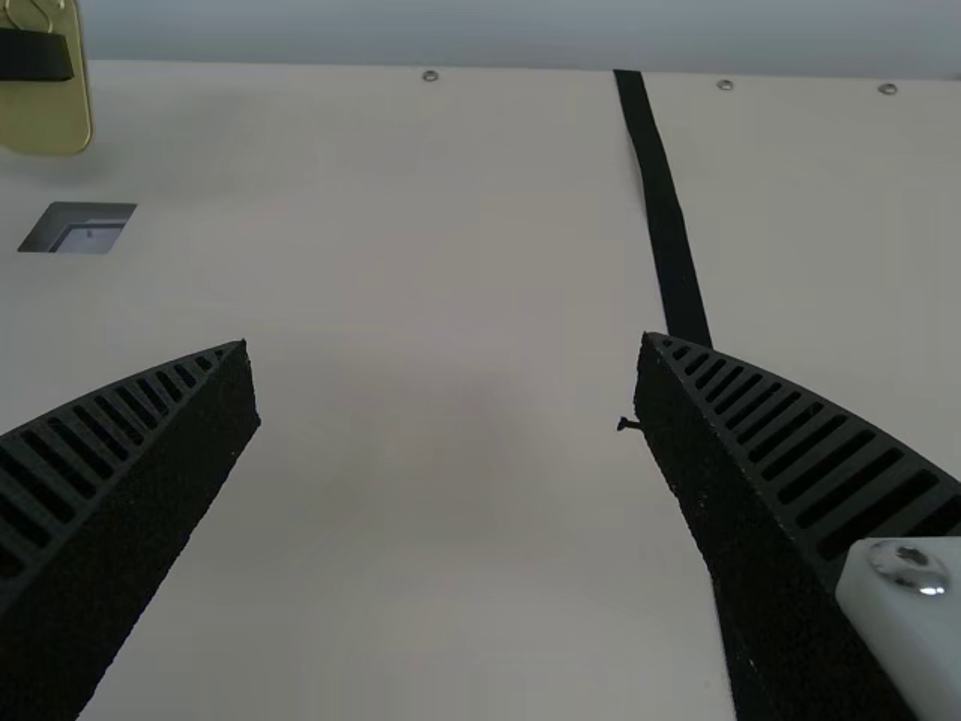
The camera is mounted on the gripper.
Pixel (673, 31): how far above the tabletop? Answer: Roughly 16 mm.
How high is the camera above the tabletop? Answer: Roughly 271 mm.
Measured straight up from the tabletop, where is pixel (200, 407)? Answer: Roughly 184 mm.
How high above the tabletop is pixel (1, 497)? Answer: Roughly 202 mm.
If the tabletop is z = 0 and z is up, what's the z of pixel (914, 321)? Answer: Roughly 0 mm.
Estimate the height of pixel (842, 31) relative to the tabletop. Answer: Roughly 22 mm.
